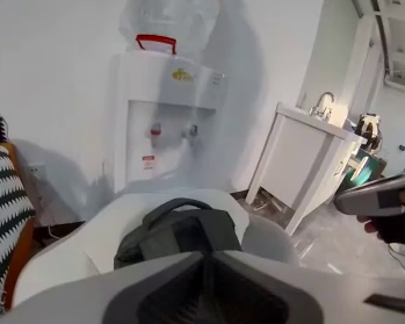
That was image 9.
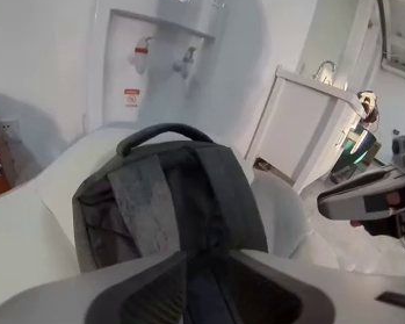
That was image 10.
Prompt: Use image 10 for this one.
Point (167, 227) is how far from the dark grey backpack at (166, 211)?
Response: They're about 1.8 centimetres apart.

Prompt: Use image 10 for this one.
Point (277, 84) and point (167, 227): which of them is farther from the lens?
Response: Point (277, 84) is further away.

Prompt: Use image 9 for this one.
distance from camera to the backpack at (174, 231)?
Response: Close to 32.0 centimetres.

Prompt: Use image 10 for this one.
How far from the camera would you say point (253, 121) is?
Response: The depth is 112.5 centimetres.

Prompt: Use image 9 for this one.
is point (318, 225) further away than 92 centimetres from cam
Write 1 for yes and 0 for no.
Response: 1

